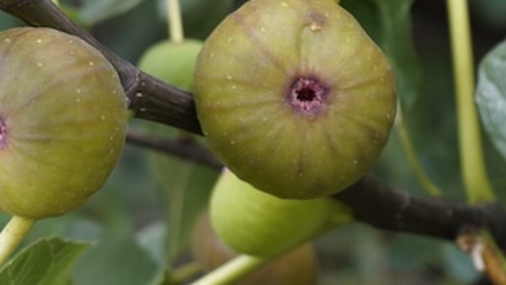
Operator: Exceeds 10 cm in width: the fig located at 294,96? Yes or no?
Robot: No.
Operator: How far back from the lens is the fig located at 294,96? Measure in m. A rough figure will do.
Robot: Estimated at 0.36 m.
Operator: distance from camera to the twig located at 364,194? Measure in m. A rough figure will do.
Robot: I'd say 0.42 m.
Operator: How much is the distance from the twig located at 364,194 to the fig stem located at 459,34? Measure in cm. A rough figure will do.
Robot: approx 8 cm
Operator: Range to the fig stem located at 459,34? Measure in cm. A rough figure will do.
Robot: Depth: 48 cm.
